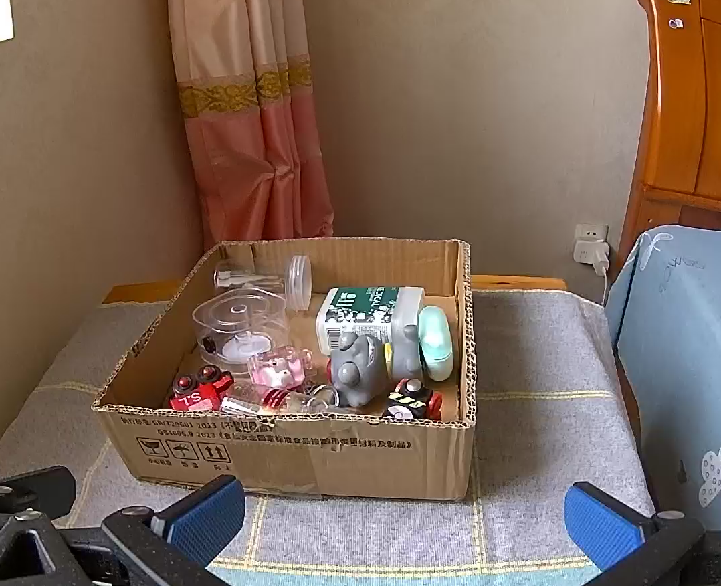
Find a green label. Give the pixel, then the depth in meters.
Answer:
(367, 315), 0.398 meters

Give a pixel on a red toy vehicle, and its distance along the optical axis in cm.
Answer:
(200, 392), 35.3 cm

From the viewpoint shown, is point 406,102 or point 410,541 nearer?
point 410,541

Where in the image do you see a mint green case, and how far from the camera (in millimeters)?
(437, 342), 355 millimeters

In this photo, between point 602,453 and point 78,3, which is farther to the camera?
point 78,3

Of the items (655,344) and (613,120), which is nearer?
(655,344)

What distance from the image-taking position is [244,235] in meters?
0.895

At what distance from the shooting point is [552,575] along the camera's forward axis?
253 mm

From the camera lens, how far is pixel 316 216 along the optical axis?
999mm

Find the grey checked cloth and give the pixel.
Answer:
[544, 444]

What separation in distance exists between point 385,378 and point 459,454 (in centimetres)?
9.6

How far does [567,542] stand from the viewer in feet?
0.890

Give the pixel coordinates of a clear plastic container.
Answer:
(240, 318)

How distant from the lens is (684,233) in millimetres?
870

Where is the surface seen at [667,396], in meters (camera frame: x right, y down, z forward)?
(0.537, 0.166, 0.741)

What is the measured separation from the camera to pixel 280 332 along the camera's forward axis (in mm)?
427

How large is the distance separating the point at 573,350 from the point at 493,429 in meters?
0.131

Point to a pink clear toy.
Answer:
(281, 368)

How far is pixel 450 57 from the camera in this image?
1.006 m

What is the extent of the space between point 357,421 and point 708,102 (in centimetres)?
99.2

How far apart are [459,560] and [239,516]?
0.687 feet

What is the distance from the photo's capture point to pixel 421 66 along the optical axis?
1.025 metres

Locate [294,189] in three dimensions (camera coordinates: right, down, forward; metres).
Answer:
(-0.125, -0.197, 0.929)
